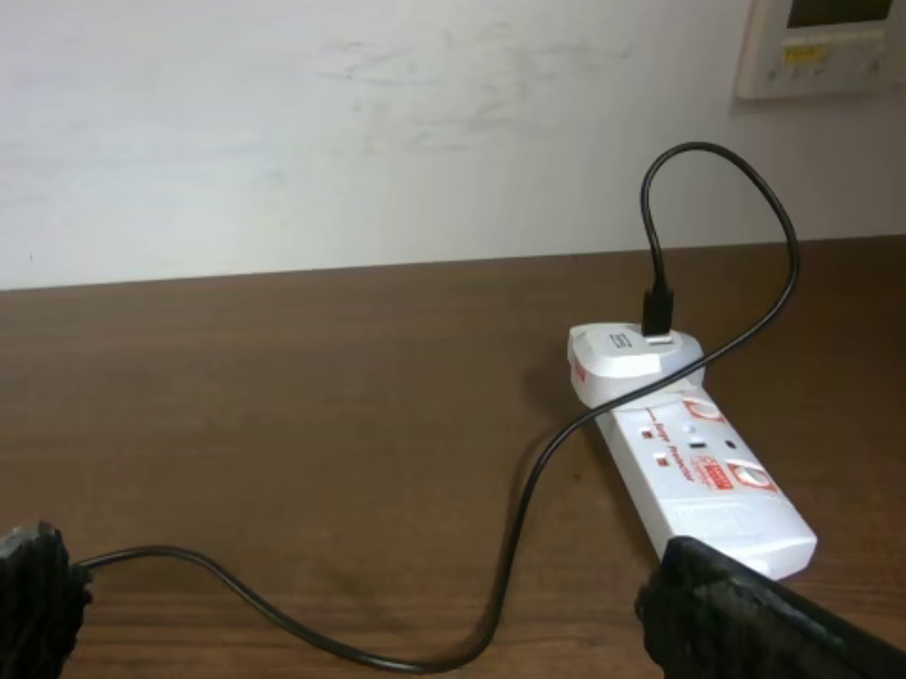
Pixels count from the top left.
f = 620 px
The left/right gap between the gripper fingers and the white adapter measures 16 centimetres to the right.
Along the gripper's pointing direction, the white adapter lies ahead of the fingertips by 16 centimetres.
